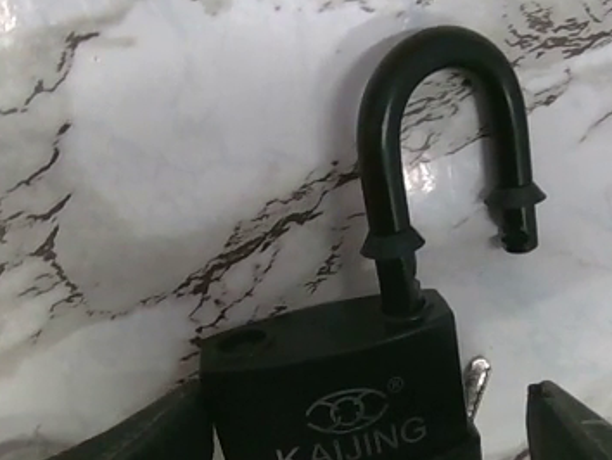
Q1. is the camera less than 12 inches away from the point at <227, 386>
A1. yep

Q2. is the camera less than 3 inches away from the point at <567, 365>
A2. nope

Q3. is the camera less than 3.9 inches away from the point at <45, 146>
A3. nope

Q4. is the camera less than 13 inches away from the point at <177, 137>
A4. yep

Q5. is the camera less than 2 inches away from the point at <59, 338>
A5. nope

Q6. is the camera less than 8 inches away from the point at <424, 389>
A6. yep

